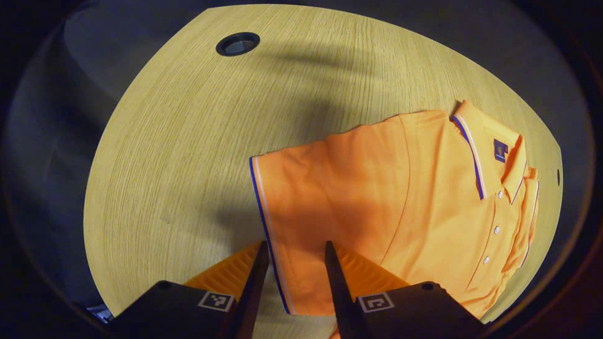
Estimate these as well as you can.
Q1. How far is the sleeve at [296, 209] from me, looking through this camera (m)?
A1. 0.143 metres

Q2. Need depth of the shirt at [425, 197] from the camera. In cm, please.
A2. 14.2 centimetres

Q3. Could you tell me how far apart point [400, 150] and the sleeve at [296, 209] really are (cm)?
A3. 10.3 centimetres

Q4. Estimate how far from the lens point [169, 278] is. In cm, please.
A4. 12.6 centimetres

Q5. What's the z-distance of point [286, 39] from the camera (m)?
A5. 0.181 metres

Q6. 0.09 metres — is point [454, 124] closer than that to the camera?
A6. no

